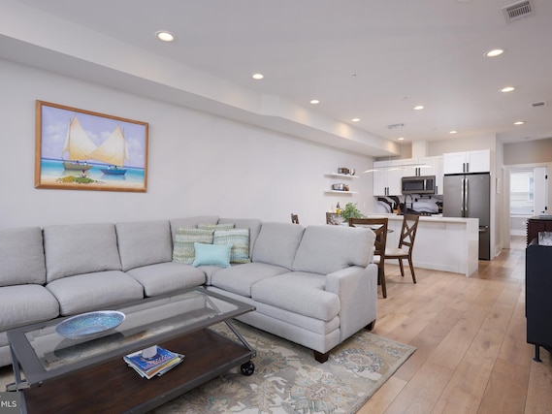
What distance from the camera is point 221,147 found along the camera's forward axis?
4443 millimetres

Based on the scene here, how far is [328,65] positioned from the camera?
11.2ft

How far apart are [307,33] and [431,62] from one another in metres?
1.52

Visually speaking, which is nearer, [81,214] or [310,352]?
[310,352]

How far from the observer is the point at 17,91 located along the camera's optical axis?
270 cm

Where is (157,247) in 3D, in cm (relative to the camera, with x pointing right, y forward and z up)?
(-129, 325, -44)

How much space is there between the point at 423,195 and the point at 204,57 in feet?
20.2

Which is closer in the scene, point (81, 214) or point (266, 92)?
point (81, 214)

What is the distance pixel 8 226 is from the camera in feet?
8.75

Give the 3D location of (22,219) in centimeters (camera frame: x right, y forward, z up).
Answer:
(-238, 275, -12)

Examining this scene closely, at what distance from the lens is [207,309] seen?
6.74ft

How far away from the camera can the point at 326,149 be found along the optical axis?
6.46 meters

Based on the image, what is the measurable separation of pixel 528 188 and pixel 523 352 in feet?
29.0

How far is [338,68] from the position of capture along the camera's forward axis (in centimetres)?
349

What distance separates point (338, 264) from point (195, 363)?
1.46 m

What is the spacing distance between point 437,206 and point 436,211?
138 mm

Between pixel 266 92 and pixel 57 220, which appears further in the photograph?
pixel 266 92

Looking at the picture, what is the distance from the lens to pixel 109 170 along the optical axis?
3.29 meters

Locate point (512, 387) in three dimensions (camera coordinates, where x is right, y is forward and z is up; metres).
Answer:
(1.51, 2.01, -1.16)

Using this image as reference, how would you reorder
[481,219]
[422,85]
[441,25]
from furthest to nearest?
[481,219]
[422,85]
[441,25]

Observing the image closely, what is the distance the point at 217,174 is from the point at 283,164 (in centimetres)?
149

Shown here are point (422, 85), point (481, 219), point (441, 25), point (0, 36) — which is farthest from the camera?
point (481, 219)

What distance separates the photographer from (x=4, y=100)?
2637 millimetres
